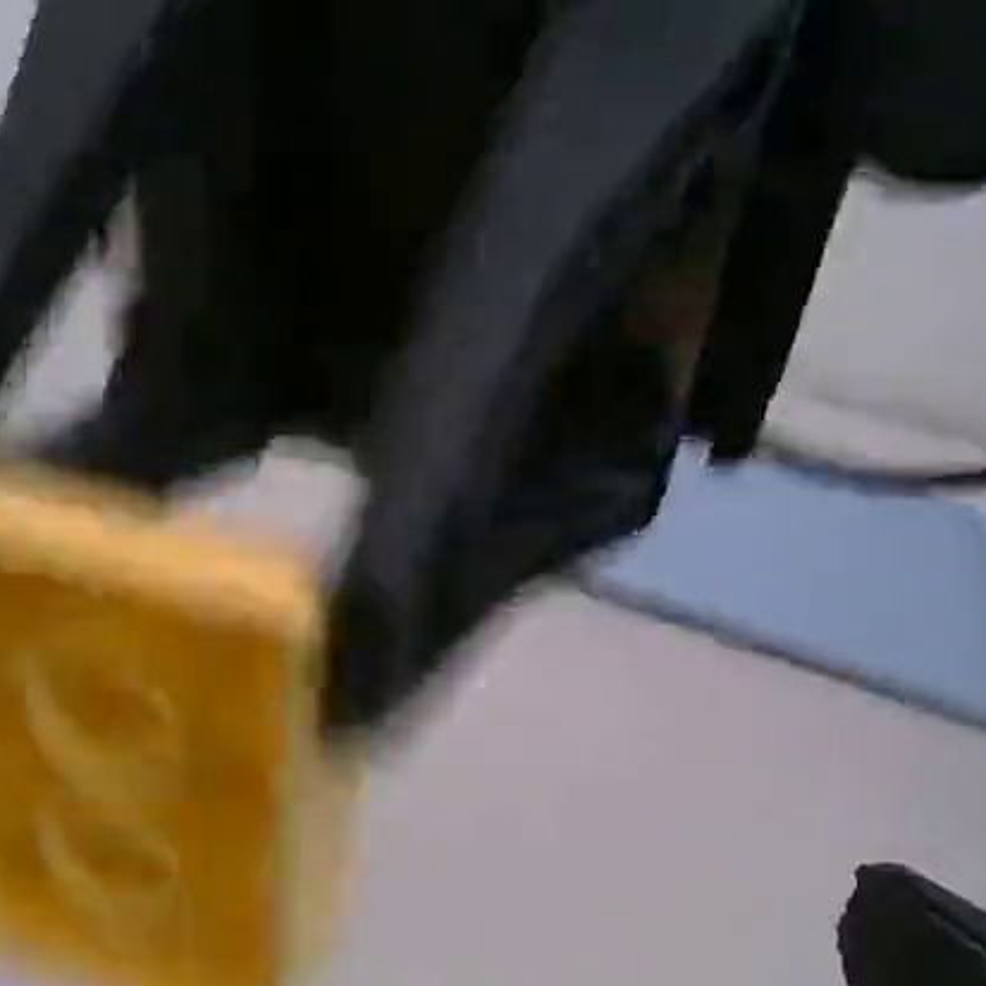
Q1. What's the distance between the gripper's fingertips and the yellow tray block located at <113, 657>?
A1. 51 millimeters

